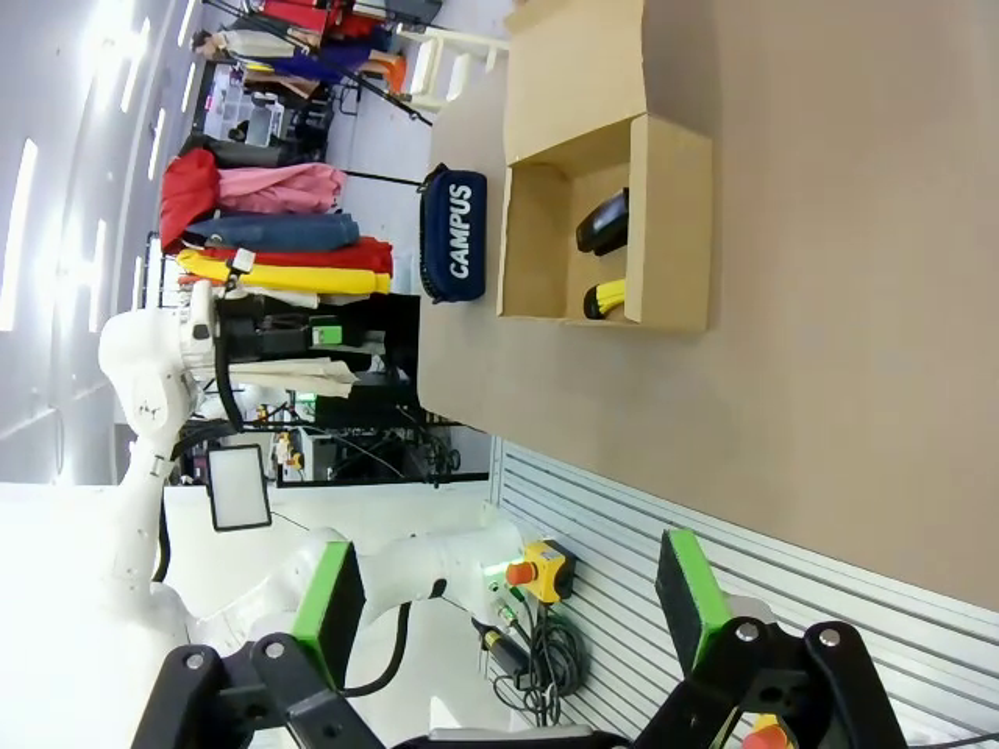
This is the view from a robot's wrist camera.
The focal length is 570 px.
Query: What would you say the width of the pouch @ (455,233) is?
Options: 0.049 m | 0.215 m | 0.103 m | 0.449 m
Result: 0.103 m
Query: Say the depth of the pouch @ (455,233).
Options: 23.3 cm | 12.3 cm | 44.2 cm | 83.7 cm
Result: 83.7 cm
